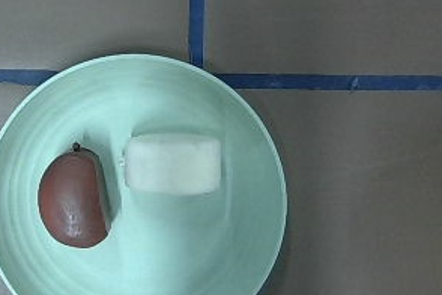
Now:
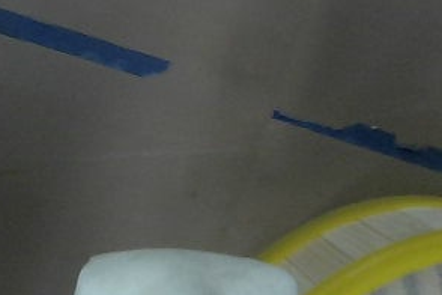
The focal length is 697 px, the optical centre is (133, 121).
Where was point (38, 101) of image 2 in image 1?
[397, 124]
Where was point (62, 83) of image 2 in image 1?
[409, 109]
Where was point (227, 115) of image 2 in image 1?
out of view
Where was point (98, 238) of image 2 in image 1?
out of view
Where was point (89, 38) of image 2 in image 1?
[418, 76]
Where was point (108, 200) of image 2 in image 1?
out of view
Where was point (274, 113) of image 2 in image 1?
out of view
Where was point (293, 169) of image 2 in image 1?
out of view
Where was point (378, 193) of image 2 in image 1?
out of view
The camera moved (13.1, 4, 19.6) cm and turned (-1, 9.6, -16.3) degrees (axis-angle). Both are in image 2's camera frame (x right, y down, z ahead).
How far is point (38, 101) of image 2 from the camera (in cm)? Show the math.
Same point in image 1: (397, 124)
Lens distortion: small
Corrected for the turn = (397, 124) rotated by (1, -9.6, 16.3) degrees = (263, 167)
Disparity in x = 263 − 38 = 225 px
Pixels from centre = 263 − 133 = 130 px
Depth = (focal length × move right − pixels from centre × move ahead) ÷ disparity = (697 × 13.1 − 130 × 19.6) ÷ 225 = (9130.7 − 2548) ÷ 225 = 6582.7 ÷ 225 = 29.3 cm
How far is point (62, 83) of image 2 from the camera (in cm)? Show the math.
Same point in image 1: (409, 109)
Lens distortion: small
Corrected for the turn = (409, 109) rotated by (1, -9.6, 16.3) degrees = (277, 156)
Disparity in x = 277 − 62 = 215 px
Pixels from centre = 277 − 133 = 144 px
Depth = (focal length × move right − pixels from centre × move ahead) ÷ disparity = (697 × 13.1 − 144 × 19.6) ÷ 215 = (9130.7 − 2822.4) ÷ 215 = 6308.3 ÷ 215 = 29.3 cm
